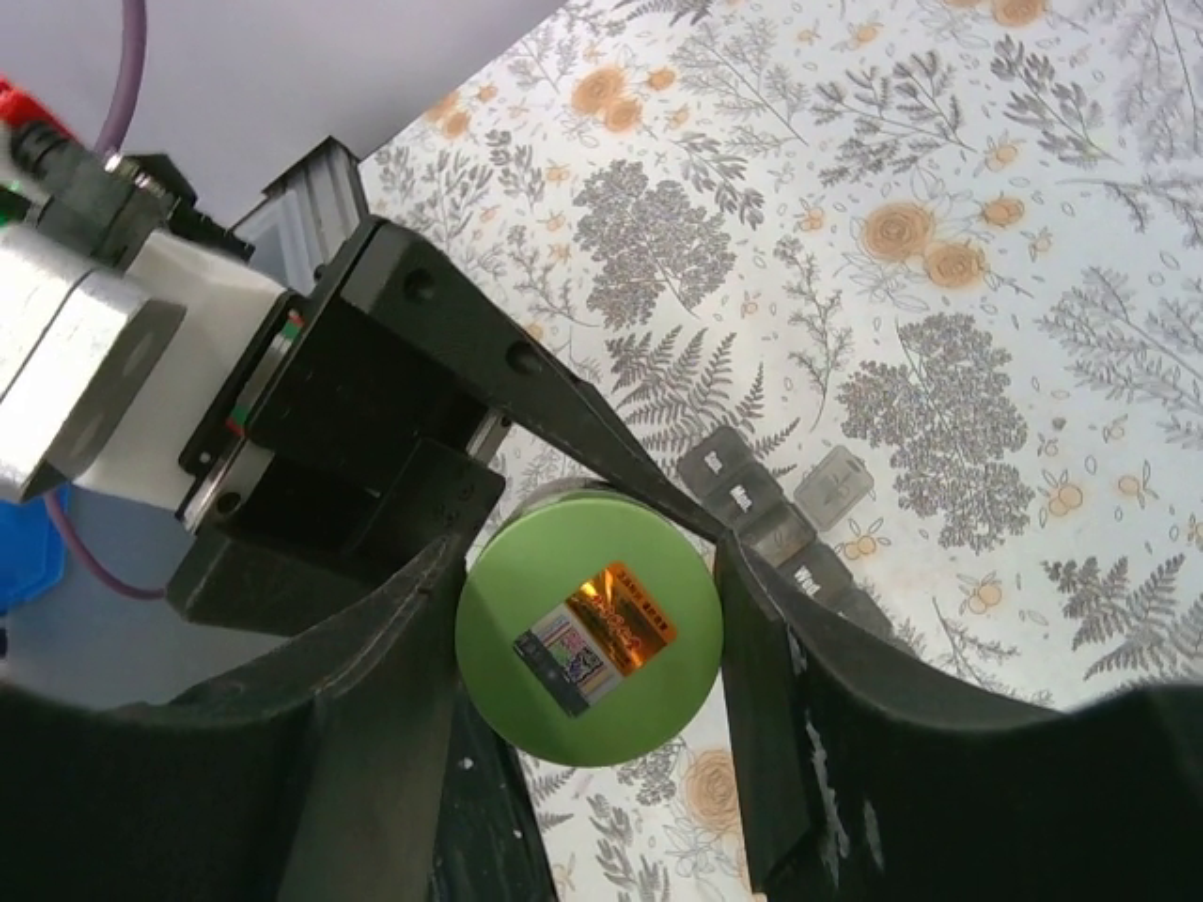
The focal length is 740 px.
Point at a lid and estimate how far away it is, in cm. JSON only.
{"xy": [591, 611], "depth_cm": 13.3}
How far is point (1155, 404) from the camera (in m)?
0.34
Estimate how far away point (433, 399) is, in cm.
20.5
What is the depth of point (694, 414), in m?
0.45
